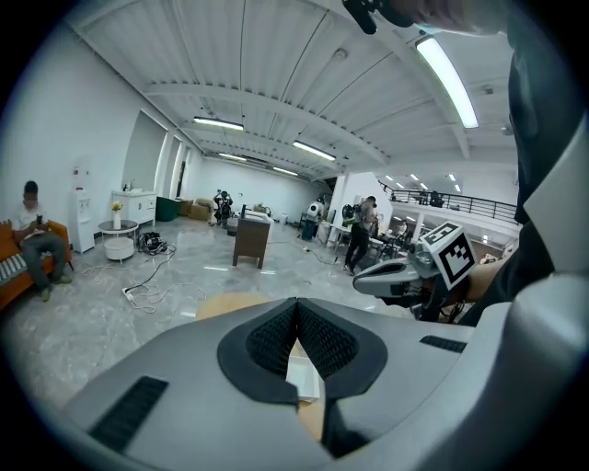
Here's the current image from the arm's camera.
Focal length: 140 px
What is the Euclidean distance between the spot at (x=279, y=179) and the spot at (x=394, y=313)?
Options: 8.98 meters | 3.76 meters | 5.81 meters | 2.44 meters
5.81 meters

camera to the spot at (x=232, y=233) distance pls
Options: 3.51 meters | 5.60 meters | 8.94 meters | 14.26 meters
3.51 meters

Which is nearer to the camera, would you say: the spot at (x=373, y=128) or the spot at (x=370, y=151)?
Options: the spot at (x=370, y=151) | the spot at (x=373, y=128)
the spot at (x=373, y=128)

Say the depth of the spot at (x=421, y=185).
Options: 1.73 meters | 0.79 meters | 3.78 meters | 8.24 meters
3.78 meters

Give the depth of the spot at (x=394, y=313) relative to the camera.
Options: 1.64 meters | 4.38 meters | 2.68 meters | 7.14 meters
1.64 meters

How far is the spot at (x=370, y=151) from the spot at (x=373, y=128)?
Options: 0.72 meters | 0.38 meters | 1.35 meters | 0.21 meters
0.72 meters

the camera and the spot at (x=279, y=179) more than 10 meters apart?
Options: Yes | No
No

